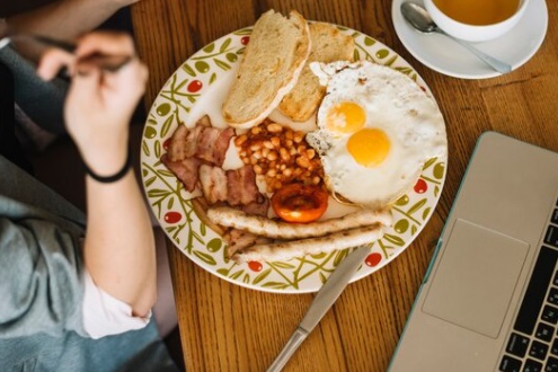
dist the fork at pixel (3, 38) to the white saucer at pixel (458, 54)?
446 millimetres
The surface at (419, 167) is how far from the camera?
1032 millimetres
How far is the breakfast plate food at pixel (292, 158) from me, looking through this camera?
1052 millimetres
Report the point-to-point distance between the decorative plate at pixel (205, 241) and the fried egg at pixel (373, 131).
190 millimetres
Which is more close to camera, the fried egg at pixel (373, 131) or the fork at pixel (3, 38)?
The fork
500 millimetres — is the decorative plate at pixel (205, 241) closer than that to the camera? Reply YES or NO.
NO
